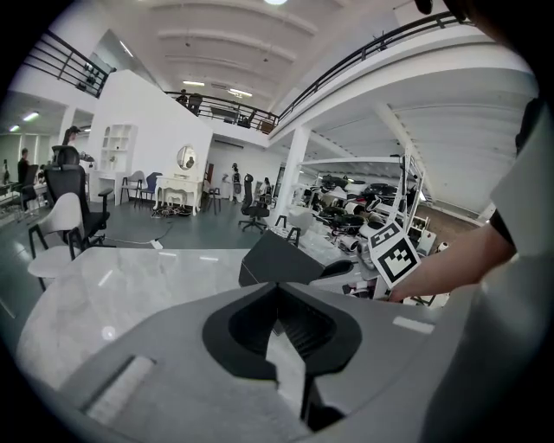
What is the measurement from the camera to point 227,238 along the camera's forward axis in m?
2.289

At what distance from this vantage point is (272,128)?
178.96 inches

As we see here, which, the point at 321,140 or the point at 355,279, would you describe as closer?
the point at 355,279

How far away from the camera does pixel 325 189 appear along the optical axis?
1620 millimetres

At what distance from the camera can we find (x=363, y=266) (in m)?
0.199

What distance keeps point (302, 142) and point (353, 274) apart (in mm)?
2904

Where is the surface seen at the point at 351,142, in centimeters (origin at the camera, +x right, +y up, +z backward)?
(194.0, 196.2, -281.4)

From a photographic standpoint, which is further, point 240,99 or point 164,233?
point 240,99

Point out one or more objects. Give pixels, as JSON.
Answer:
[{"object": "black lid", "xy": [281, 259]}]

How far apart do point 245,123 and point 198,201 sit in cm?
369.2

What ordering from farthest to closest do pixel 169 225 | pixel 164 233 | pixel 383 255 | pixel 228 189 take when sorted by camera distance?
pixel 228 189 → pixel 169 225 → pixel 164 233 → pixel 383 255

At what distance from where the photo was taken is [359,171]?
1.663 meters

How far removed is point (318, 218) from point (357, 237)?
2.022 feet

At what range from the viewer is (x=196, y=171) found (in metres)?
2.867

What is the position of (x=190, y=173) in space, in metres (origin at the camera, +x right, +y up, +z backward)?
(-2.130, 1.118, -2.821)

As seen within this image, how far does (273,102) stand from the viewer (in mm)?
5525

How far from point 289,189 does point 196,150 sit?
8.181ft

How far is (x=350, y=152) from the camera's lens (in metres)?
3.468
